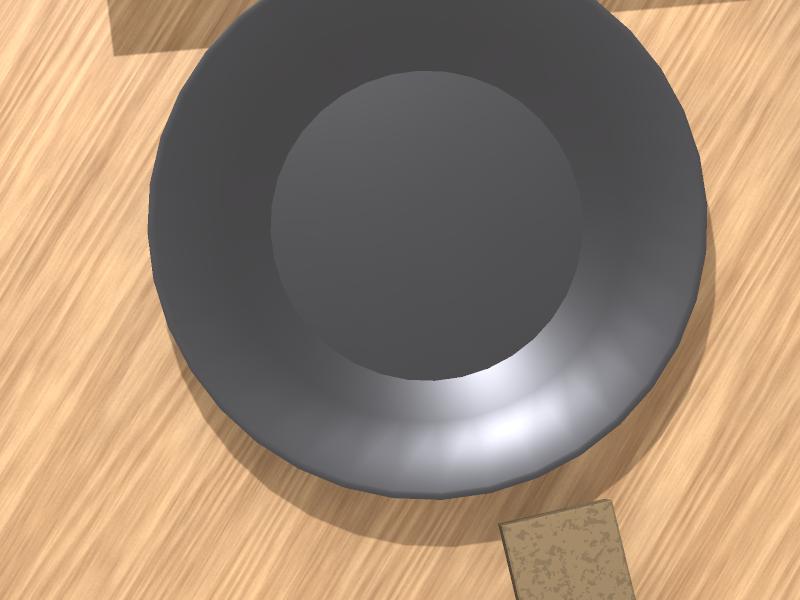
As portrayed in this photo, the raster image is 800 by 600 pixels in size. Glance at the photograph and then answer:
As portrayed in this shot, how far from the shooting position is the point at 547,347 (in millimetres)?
729

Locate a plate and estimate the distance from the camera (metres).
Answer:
(427, 235), 0.735 metres

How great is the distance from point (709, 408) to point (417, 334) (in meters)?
0.12

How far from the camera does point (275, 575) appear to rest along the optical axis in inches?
28.64

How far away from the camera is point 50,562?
2.388 ft

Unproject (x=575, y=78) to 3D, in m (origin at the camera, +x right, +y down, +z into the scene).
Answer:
(0.071, -0.089, 0.733)

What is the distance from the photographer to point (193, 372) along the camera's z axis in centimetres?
71.1

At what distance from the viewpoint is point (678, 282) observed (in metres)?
0.72

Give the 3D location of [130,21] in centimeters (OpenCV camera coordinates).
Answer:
(-11.1, -11.5, 74.7)

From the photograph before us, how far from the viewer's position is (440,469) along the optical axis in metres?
0.71

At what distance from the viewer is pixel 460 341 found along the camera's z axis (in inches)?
28.80

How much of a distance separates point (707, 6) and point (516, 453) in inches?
7.93

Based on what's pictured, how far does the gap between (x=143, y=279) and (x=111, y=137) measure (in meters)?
0.06

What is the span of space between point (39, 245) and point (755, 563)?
31.7cm

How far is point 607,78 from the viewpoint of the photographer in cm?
72.8
